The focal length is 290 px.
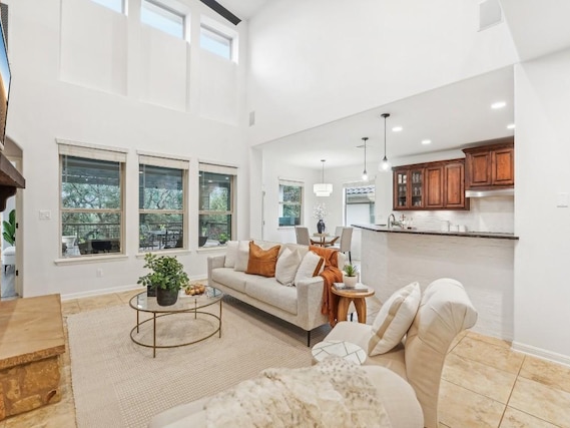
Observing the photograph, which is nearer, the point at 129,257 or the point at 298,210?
the point at 129,257

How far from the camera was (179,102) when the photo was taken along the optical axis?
5.52 meters

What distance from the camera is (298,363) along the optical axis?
2553mm

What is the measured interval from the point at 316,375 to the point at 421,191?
6.67 metres

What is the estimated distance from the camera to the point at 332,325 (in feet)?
9.66

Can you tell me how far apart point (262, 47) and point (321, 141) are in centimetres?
228

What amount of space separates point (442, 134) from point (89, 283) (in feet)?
20.8

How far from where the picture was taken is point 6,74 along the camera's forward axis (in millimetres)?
2545

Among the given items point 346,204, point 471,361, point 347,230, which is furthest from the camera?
point 346,204

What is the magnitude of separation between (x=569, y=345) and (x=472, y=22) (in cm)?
320

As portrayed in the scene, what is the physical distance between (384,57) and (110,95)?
4182mm

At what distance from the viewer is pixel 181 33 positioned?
18.6 feet

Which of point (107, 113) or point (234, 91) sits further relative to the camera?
point (234, 91)

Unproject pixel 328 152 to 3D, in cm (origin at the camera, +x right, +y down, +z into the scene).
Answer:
(101, -143, 689)

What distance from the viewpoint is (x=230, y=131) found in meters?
6.10

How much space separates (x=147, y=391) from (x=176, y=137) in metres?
4.31

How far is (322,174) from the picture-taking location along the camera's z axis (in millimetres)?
9564

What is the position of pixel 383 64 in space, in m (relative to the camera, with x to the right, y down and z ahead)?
(1.28, -1.94, 3.82)

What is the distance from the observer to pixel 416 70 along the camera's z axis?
11.5 feet

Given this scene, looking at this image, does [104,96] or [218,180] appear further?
[218,180]

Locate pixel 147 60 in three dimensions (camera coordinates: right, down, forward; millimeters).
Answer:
(-2382, -2663, 5151)

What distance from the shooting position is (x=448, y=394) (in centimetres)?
211

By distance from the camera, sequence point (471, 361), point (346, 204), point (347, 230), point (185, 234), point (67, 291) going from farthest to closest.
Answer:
1. point (346, 204)
2. point (347, 230)
3. point (185, 234)
4. point (67, 291)
5. point (471, 361)
